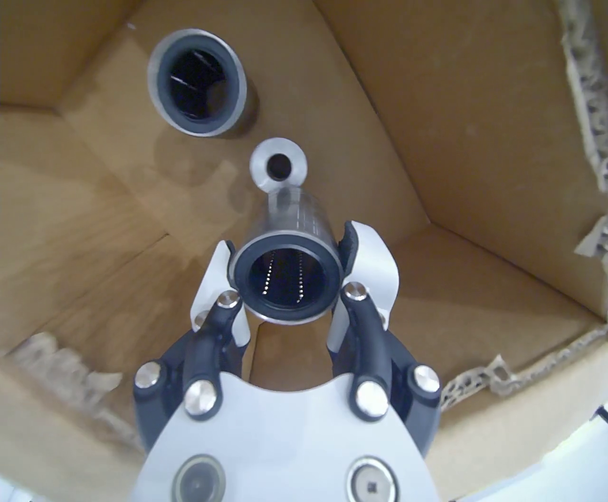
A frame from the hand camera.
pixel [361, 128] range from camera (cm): 19
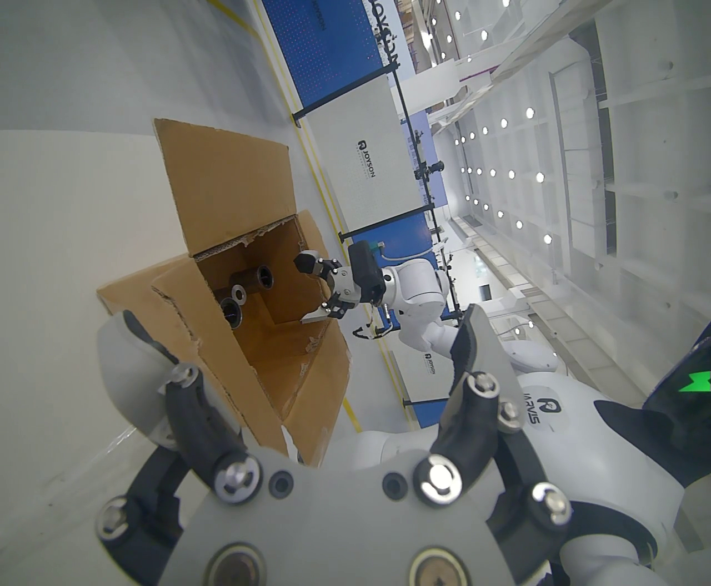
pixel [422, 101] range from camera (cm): 476
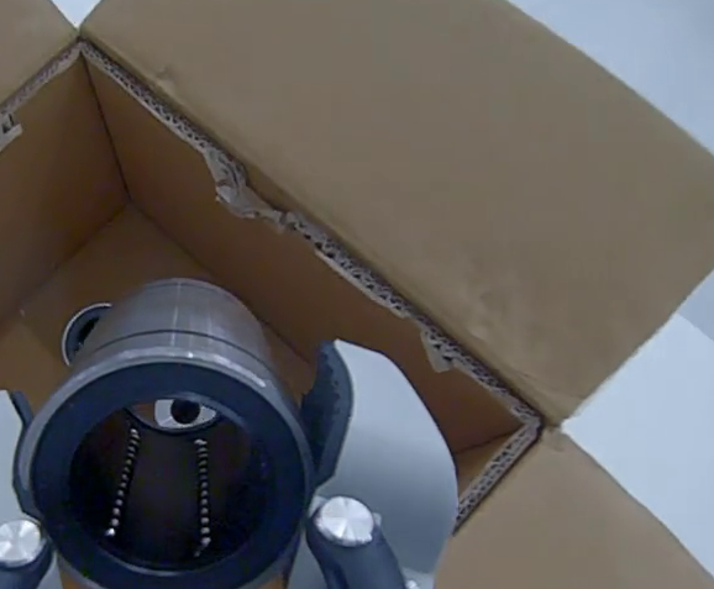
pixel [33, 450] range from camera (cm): 9
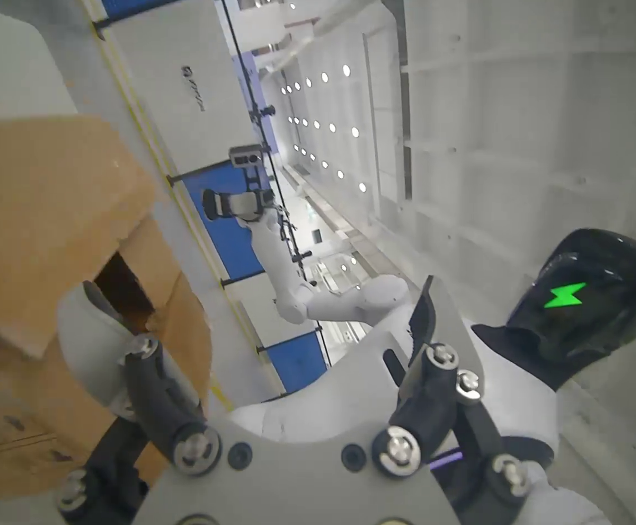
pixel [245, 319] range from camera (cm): 379
